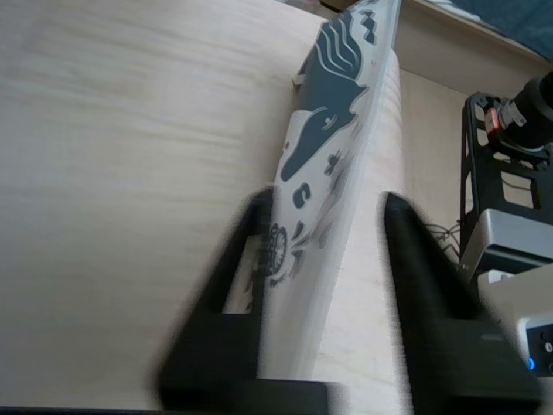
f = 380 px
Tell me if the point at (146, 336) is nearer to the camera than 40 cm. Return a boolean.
true
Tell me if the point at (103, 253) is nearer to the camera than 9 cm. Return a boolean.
false
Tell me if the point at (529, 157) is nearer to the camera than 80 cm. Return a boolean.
true
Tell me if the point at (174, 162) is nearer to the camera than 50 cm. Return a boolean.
true
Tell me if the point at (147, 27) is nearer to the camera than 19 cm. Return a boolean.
false
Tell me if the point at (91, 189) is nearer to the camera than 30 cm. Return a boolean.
true
